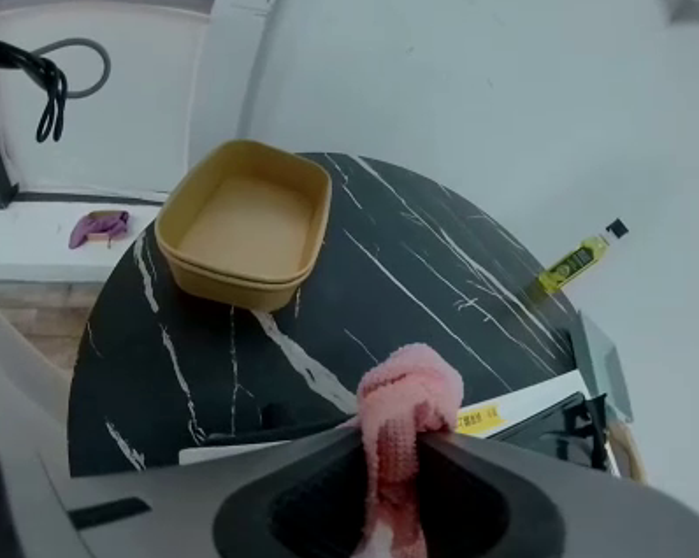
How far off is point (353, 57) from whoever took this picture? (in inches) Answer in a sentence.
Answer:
Point (353, 57) has a depth from the camera of 20.0 inches.
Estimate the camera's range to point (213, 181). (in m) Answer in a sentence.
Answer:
The range from the camera to point (213, 181) is 0.242 metres.
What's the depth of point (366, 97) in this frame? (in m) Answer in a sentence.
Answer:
Point (366, 97) is at a depth of 0.587 metres.
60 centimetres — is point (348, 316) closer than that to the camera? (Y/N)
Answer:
Y
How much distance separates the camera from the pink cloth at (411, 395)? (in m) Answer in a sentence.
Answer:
The range from the camera to the pink cloth at (411, 395) is 0.088 metres.
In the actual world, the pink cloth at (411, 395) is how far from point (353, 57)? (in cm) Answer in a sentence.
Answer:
Measured point to point, the pink cloth at (411, 395) and point (353, 57) are 68.3 centimetres apart.
